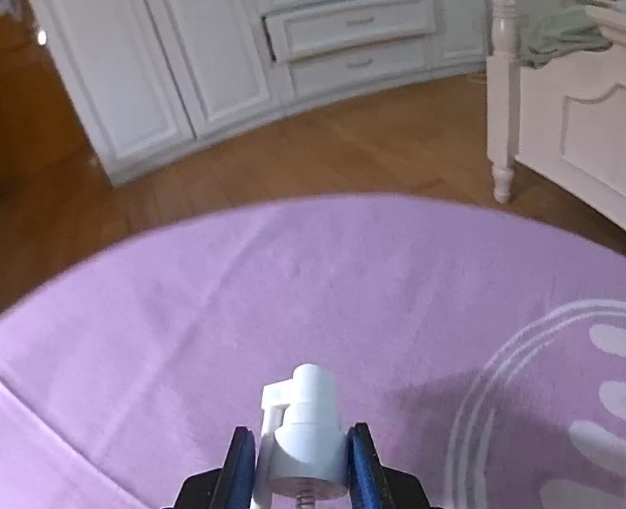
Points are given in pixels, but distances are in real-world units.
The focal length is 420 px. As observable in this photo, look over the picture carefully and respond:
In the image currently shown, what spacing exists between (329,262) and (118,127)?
1.821 metres

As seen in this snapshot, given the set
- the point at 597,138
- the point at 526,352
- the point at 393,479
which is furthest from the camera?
the point at 597,138

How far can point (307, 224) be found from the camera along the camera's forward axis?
0.239m

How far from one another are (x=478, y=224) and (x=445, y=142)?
1.433 m

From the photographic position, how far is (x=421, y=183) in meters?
1.313

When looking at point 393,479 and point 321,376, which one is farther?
point 321,376

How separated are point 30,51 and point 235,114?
170.9 cm

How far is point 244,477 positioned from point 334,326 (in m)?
0.095

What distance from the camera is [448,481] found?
0.123 metres

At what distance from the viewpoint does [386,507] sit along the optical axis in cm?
7.8

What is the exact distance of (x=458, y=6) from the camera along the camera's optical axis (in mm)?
1998

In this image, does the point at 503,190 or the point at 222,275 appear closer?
the point at 222,275

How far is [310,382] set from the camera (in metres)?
0.125

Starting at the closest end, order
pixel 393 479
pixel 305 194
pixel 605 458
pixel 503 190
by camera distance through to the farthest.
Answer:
pixel 393 479 < pixel 605 458 < pixel 503 190 < pixel 305 194

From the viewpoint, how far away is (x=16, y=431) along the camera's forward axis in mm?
167

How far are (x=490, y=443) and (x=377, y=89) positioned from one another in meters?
2.191

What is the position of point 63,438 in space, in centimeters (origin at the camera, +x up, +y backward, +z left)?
(-8.2, -16.2, 11.9)

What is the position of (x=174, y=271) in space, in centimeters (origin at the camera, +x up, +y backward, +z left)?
(-0.8, -23.4, 7.9)

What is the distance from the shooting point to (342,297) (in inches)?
7.67

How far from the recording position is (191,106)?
178.9 centimetres

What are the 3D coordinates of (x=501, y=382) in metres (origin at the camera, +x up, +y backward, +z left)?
(-0.046, -0.147, -0.073)

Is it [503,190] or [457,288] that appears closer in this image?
[457,288]

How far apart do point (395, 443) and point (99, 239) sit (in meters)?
1.572
